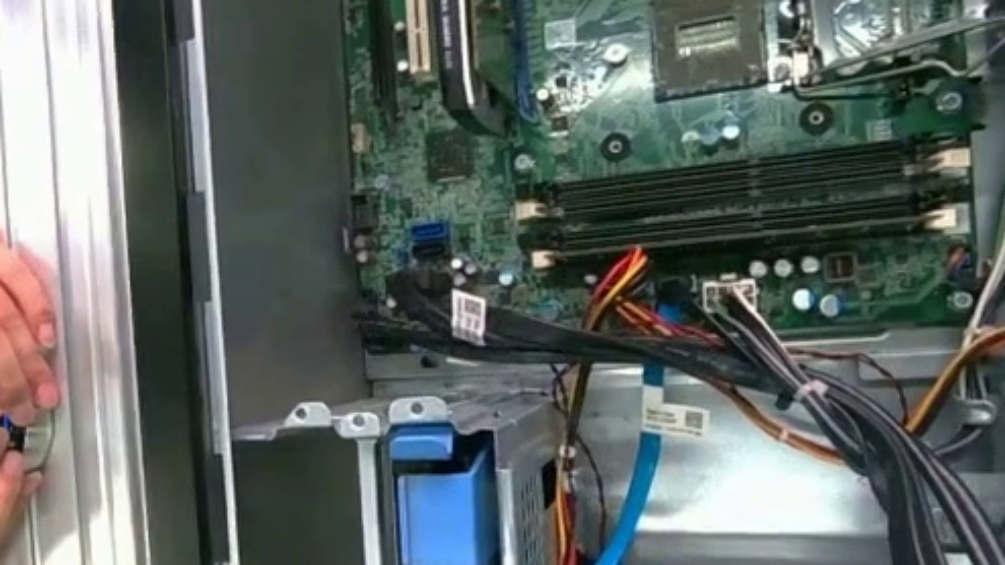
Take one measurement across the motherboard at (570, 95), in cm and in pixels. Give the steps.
Real size ≈ 24.9 cm
Endpoints: (350, 95), (977, 95)
Size in the image = 977 - 350 = 627 px
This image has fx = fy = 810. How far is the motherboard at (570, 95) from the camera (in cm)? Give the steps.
Distance = focal length × real size / size in the image = 810 × 24.9 / 627 = 32.2 cm
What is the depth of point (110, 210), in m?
0.455
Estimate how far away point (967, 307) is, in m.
0.288
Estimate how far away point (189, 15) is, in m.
0.233
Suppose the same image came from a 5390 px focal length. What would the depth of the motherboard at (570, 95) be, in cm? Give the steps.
Distance = focal length × real size / size in the image = 5390 × 24.9 / 627 = 214.1 cm
